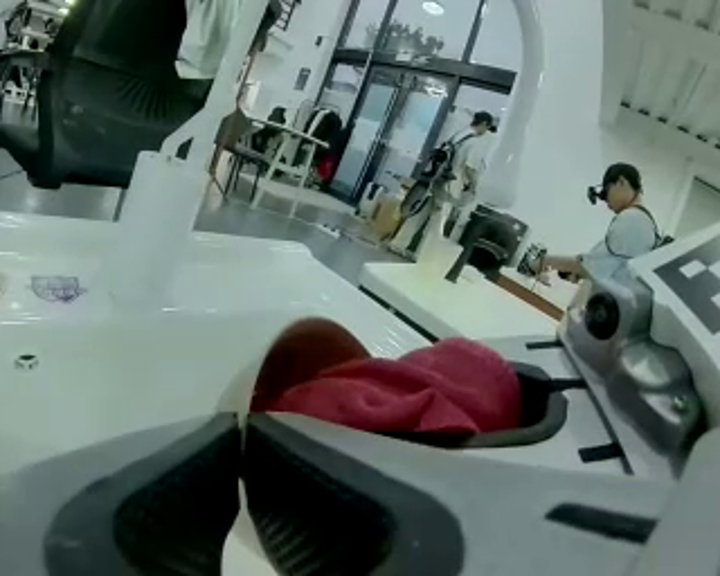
As seen in the photo, which lies farther from the camera: the spot at x=212, y=37 or the cloth at pixel x=410, y=392?

The spot at x=212, y=37.

does the spot at x=451, y=70 exceed 700 cm in distance from the camera

No.

Tell me the distance from the camera to the spot at x=291, y=111. (Unit: centimetres) Roughly is fine.

530 cm.

Work out how far the spot at x=523, y=439 is from the camera's viewpoint. (Unit: centimetres) Roughly is fine.

12 cm.

